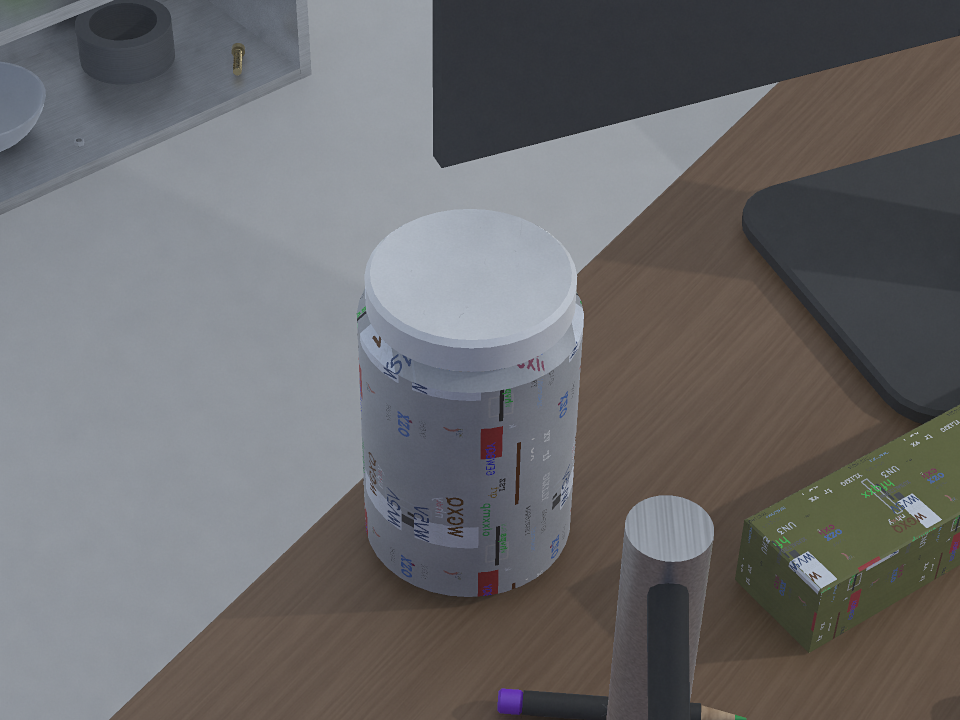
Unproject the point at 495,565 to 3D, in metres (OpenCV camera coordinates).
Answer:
(0.006, 0.078, 0.731)

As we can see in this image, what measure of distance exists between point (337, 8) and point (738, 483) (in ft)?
5.236

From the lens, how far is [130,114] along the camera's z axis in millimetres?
2107

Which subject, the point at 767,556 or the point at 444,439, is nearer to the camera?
the point at 444,439

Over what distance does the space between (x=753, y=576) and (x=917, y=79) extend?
0.375 metres

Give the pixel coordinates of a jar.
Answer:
(469, 400)

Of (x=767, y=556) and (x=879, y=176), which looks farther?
(x=879, y=176)

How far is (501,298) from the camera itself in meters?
0.673

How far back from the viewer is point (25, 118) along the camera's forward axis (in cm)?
207.9

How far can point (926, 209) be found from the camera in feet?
2.998

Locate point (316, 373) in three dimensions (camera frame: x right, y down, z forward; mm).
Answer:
(-156, 13, 1831)

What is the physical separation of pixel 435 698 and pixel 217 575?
958mm

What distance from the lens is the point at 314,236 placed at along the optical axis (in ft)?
6.500

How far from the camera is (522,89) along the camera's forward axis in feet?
2.313

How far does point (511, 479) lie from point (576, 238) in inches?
51.10

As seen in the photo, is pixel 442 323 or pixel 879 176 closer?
pixel 442 323

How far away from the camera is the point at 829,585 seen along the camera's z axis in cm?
70.8

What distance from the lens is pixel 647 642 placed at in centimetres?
47.2
